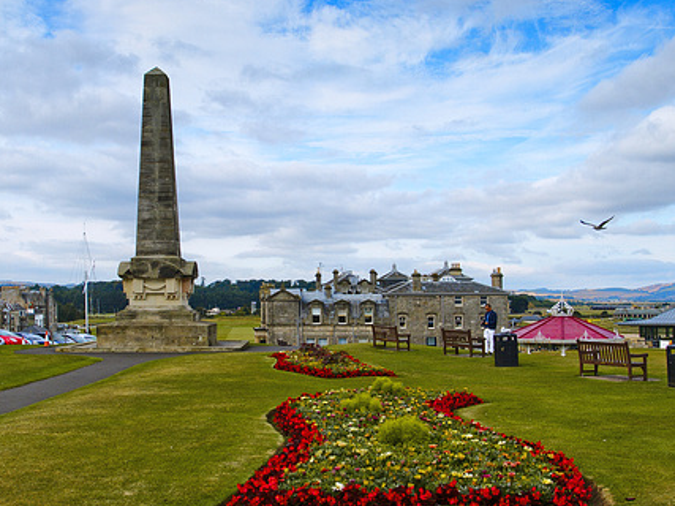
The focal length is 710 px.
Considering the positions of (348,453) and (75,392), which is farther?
(75,392)

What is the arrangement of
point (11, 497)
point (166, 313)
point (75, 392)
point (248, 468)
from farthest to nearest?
point (166, 313), point (75, 392), point (248, 468), point (11, 497)

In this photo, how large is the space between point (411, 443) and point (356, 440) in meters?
0.83

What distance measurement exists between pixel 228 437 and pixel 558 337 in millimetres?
25903

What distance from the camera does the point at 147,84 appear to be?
31.1 metres

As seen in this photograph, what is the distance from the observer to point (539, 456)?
912cm

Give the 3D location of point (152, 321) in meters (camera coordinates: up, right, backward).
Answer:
(-3.00, -8.05, -30.75)

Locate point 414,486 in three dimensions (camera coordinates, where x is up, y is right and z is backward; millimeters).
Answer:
(-2686, 891, -8133)

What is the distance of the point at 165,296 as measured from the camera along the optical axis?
31268mm

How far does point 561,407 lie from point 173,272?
20.6 m

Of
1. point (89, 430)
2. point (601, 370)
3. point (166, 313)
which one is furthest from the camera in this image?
point (166, 313)

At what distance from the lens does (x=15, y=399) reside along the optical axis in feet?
55.1

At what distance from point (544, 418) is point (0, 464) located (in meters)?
9.05

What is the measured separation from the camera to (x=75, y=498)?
7570 millimetres

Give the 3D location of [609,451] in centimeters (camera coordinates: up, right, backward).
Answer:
(-278, 381, -997)

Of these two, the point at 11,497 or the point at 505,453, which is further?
the point at 505,453

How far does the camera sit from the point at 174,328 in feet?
101

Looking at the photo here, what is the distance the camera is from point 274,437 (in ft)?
37.4

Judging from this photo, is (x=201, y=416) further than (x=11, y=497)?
Yes

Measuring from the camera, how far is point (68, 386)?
19.1 metres

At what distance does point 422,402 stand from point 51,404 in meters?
7.93

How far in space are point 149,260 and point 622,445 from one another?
2407cm

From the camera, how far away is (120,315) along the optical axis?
3121 centimetres
